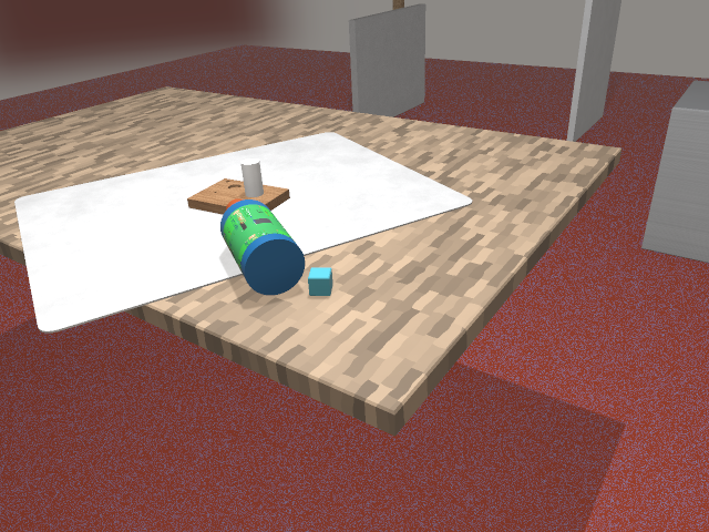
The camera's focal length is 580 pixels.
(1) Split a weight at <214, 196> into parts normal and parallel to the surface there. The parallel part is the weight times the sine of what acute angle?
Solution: 0 deg.
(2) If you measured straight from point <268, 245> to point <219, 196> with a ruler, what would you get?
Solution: 277mm.
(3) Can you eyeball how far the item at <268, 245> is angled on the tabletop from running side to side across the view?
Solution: 67 deg.
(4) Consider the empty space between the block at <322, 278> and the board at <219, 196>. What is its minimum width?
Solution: 193mm.
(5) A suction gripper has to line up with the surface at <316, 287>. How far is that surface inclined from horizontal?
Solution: 90 deg.
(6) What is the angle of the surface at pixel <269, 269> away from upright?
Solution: 0 deg.
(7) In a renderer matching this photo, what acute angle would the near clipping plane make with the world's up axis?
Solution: 29 deg.
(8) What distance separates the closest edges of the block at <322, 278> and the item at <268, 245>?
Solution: 6mm.
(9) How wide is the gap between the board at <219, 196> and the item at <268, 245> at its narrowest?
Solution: 32mm.
